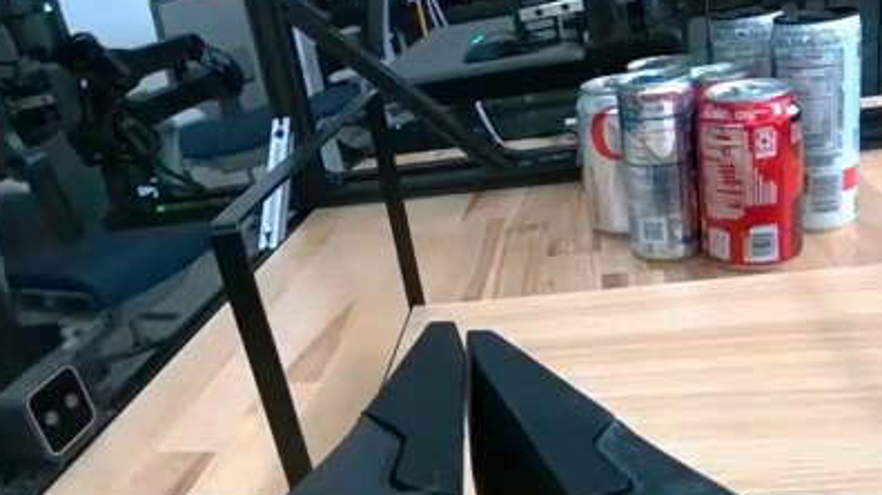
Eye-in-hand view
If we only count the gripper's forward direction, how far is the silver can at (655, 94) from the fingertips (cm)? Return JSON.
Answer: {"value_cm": 40.4}
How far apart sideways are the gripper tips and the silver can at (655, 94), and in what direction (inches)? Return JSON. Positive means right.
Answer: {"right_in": 6.2}
